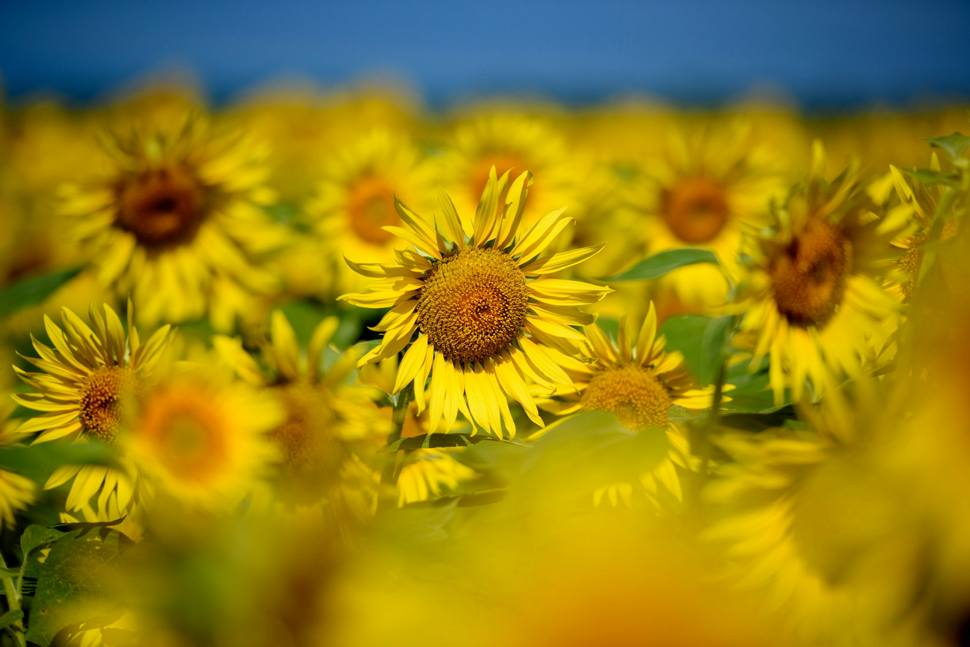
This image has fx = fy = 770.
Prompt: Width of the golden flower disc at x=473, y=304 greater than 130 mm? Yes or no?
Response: No

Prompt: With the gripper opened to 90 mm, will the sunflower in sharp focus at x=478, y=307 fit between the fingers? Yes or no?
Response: No

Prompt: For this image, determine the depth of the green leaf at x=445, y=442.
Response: 499 mm

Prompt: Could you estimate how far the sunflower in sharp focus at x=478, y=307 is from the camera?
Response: 572 mm

